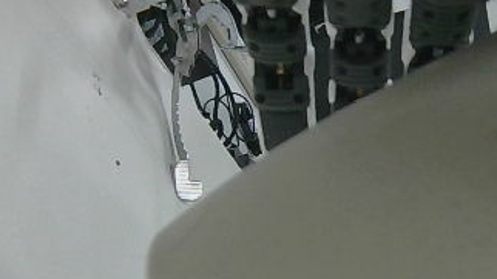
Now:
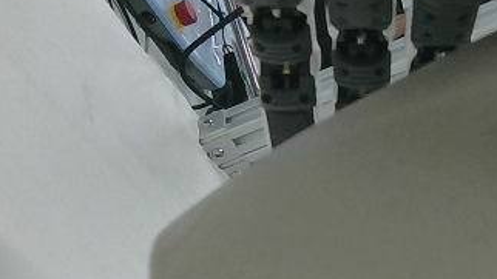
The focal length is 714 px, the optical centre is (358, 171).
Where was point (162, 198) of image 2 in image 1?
out of view
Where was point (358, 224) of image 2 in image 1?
moved
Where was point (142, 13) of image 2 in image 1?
out of view
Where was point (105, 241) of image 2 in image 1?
out of view
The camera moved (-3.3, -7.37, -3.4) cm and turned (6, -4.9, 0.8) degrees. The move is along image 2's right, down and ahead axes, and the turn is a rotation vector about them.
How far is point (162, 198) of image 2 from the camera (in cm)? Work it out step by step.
Match in image 1: out of view, so can't triangulate
Depth ~ 48.5 cm
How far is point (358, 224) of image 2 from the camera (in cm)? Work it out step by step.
Match in image 1: it moved, so can't triangulate
Depth ~ 11.3 cm
